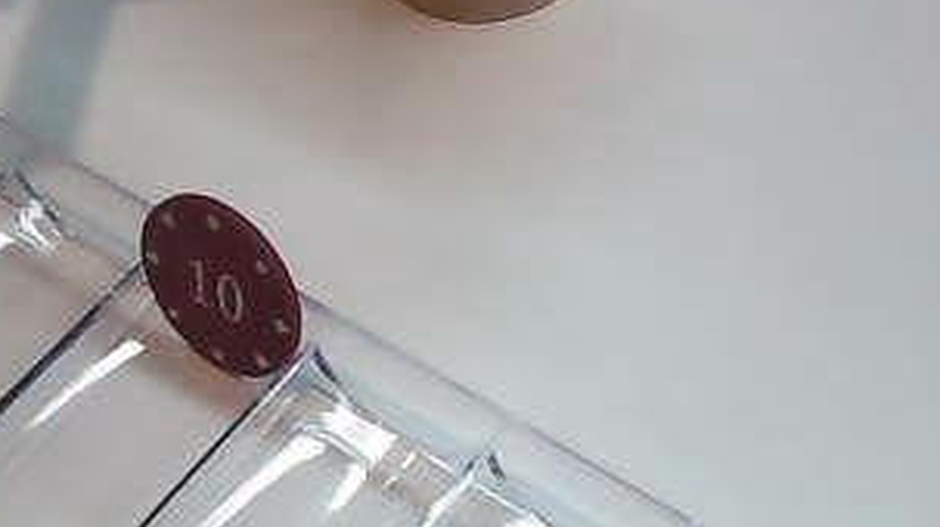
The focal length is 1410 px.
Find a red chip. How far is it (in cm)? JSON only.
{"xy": [218, 280], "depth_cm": 26.3}
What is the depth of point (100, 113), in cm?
32.3
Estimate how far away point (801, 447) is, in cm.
26.1
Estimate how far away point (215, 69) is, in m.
0.326
